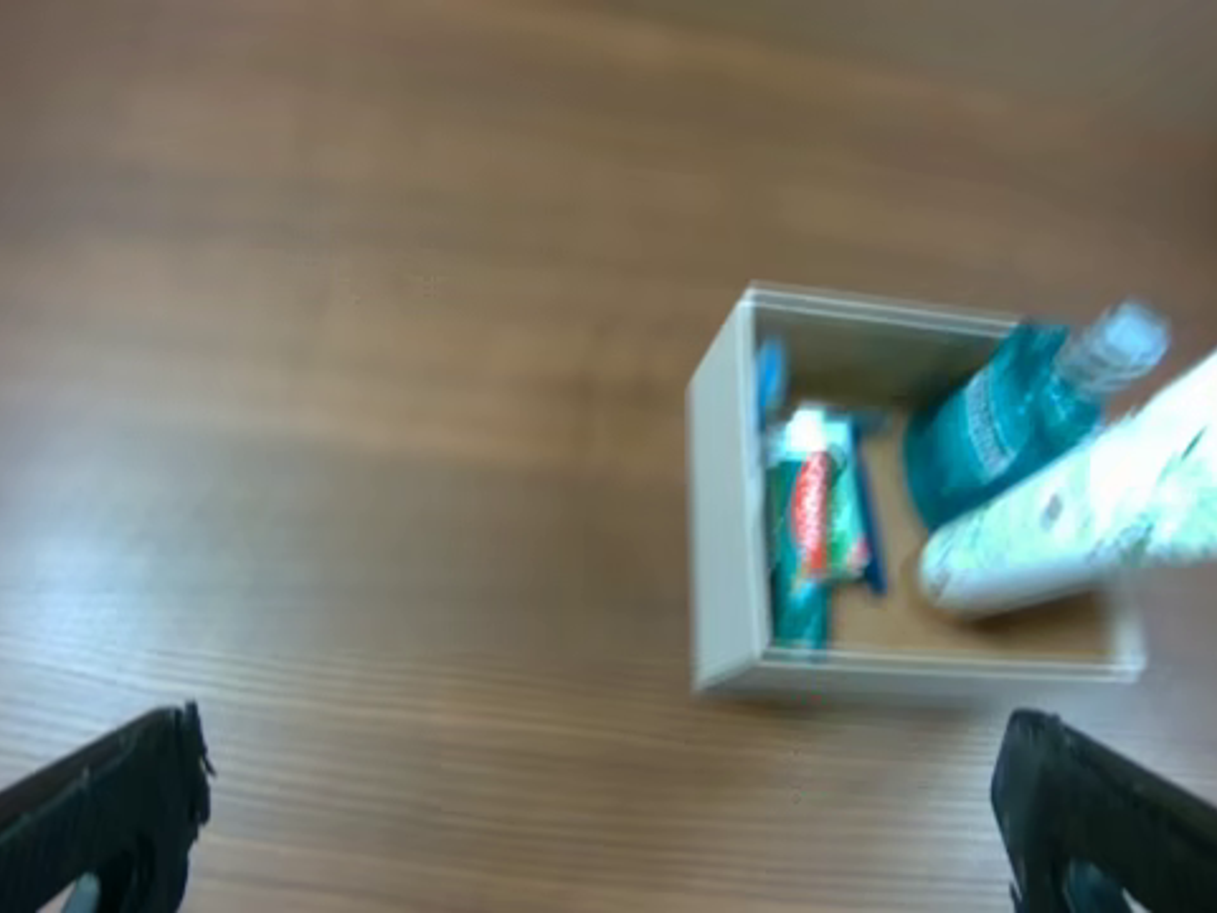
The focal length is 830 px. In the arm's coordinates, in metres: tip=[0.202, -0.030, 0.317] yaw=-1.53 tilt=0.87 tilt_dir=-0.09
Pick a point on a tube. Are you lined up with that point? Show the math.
Tube: pixel (1157, 495)
Where the gripper would land if lowered vertically: (494, 796)
Error right in the picture ≈ 0.247 m
Error up in the picture ≈ 0.111 m
Picture right, in the arm's axes = (cos(yaw), sin(yaw)) = (cos(-1.53), sin(-1.53)) = (0.041, -0.999)
Picture up, in the arm's axes = (-sin(yaw), cos(yaw)) = (0.999, 0.041)
Move = error right · picture right + error up · picture up = 0.247 · (0.041, -0.999) + 0.111 · (0.999, 0.041) = (0.121, -0.242) m
Goal = tip + move = (0.202, -0.030) + (0.121, -0.242) = (0.323, -0.272) m
Distance to move = √(0.121² + (-0.242)²) = 0.271 m
Lined up (within 0.02 m)? 0.271 ≥ 0.02, so no
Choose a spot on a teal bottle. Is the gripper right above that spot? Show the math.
Teal bottle: pixel (1023, 409)
Where the gripper would land if lowered vertically: (494, 796)
Error right in the picture ≈ 0.251 m
Error up in the picture ≈ 0.184 m
Picture right, in the arm's axes = (cos(yaw), sin(yaw)) = (cos(-1.53), sin(-1.53)) = (0.041, -0.999)
Picture up, in the arm's axes = (-sin(yaw), cos(yaw)) = (0.999, 0.041)
Move = error right · picture right + error up · picture up = 0.251 · (0.041, -0.999) + 0.184 · (0.999, 0.041) = (0.194, -0.243) m
Goal = tip + move = (0.202, -0.030) + (0.194, -0.243) = (0.396, -0.273) m
Distance to move = √(0.194² + (-0.243)²) = 0.311 m
Lined up (within 0.02 m)? 0.311 ≥ 0.02, so no
